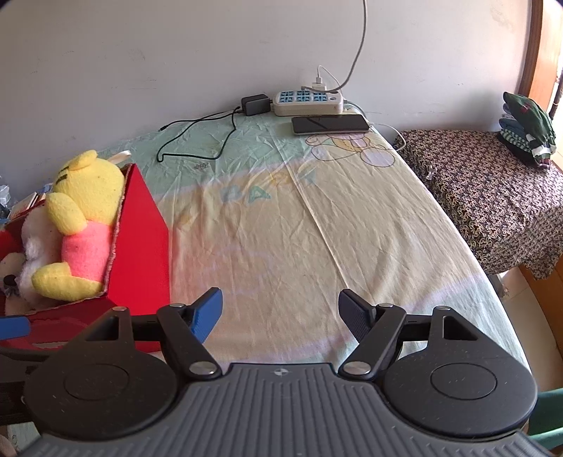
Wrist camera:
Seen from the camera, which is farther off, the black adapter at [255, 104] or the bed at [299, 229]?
The black adapter.
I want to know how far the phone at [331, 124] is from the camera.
52.4 cm.
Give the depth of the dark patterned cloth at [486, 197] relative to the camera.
53.3 cm.
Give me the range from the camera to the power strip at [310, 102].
55.9 cm.
